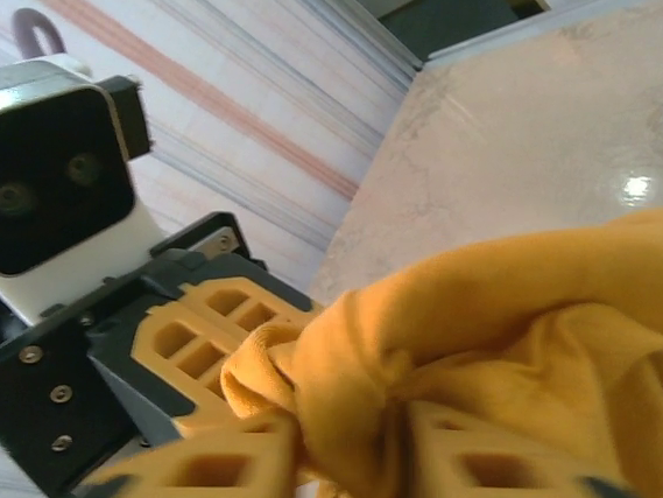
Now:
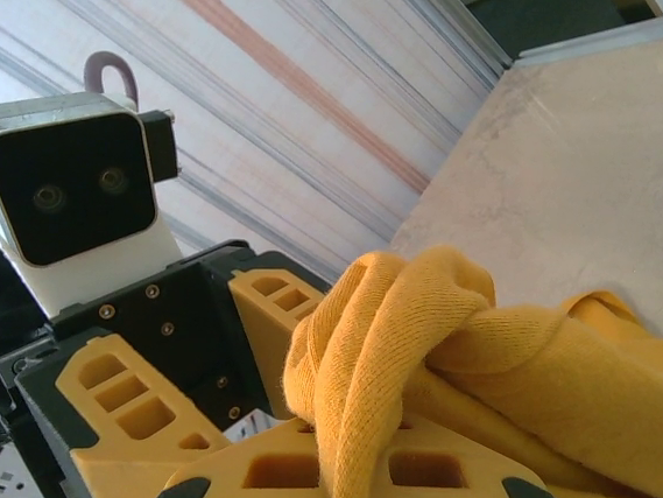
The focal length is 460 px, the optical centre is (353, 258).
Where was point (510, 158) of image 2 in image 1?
[431, 154]
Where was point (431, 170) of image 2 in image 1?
[358, 176]
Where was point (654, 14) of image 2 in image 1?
[542, 9]
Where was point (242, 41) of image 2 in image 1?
[148, 63]
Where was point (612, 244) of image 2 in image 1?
[532, 224]
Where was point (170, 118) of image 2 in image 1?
moved
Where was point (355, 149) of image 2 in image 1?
[280, 163]
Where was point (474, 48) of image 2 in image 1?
[385, 54]
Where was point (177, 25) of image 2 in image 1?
[75, 51]
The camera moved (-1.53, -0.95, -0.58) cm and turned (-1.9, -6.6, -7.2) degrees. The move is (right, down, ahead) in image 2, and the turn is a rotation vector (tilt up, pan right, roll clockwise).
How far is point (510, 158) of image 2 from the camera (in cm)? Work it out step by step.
In image 1: (431, 154)
Lens distortion: small
Corrected for the turn = (431, 154) rotated by (1.9, 6.6, 7.2) degrees = (502, 149)
Shift in y = 149 − 158 = -9 px, too small to triangulate
Depth ≈ 63.0 cm
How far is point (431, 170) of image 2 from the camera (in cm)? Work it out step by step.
In image 1: (358, 176)
Lens distortion: small
Corrected for the turn = (358, 176) rotated by (1.9, 6.6, 7.2) degrees = (423, 164)
Shift in x = 423 − 431 = -8 px, too small to triangulate
Depth ≈ 84.1 cm
